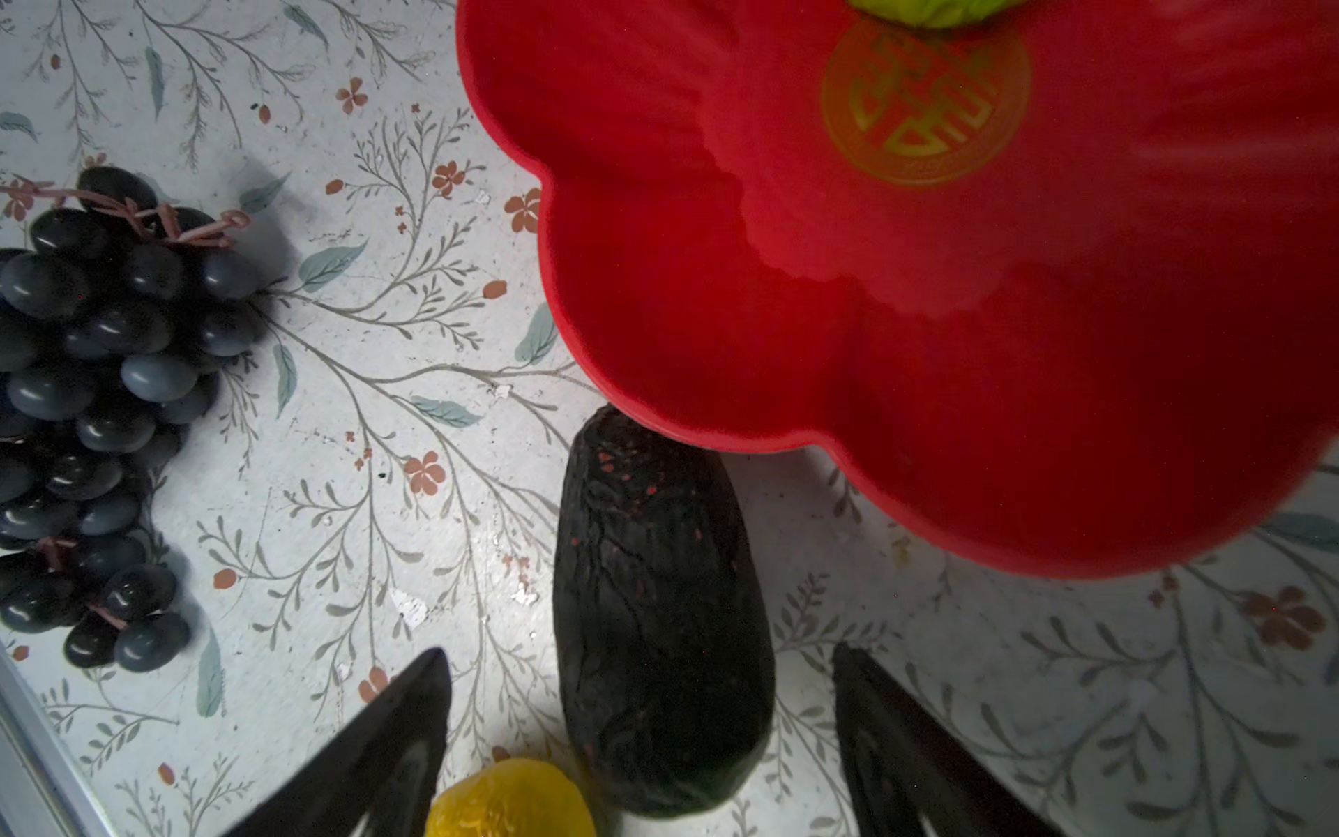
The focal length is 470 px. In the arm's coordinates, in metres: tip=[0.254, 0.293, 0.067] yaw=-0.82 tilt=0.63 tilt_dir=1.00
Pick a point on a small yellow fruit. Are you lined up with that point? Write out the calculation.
Small yellow fruit: pixel (518, 800)
Spot straight below the gripper: (641, 672)
Offset right in the image ≈ -0.039 m
Offset up in the image ≈ -0.043 m
Image right, in the arm's axes = (cos(yaw), sin(yaw)) = (cos(-0.82), sin(-0.82)) = (0.682, -0.731)
Image up, in the arm's axes = (-sin(yaw), cos(yaw)) = (0.731, 0.682)
Move = offset right × image right + offset up × image up = -0.039 × (0.682, -0.731) + (-0.043) × (0.731, 0.682) = (-0.058, -0.001) m
New position = tip + move = (0.254, 0.293) + (-0.058, -0.001) = (0.196, 0.292) m
Distance to move = √((-0.058)² + (-0.001)²) = 0.058 m
Lined up (within 0.02 m)? 0.058 ≥ 0.02, so no
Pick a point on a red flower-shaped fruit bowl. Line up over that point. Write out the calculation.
Red flower-shaped fruit bowl: pixel (973, 257)
Spot straight below the gripper: (641, 672)
Offset right in the image ≈ 0.094 m
Offset up in the image ≈ 0.097 m
Image right, in the arm's axes = (cos(yaw), sin(yaw)) = (cos(-0.82), sin(-0.82)) = (0.682, -0.731)
Image up, in the arm's axes = (-sin(yaw), cos(yaw)) = (0.731, 0.682)
Move = offset right × image right + offset up × image up = 0.094 × (0.682, -0.731) + 0.097 × (0.731, 0.682) = (0.135, -0.003) m
New position = tip + move = (0.254, 0.293) + (0.135, -0.003) = (0.389, 0.290) m
Distance to move = √(0.135² + (-0.003)²) = 0.135 m
Lined up before the move (within 0.02 m)? 0.135 ≥ 0.02, so no
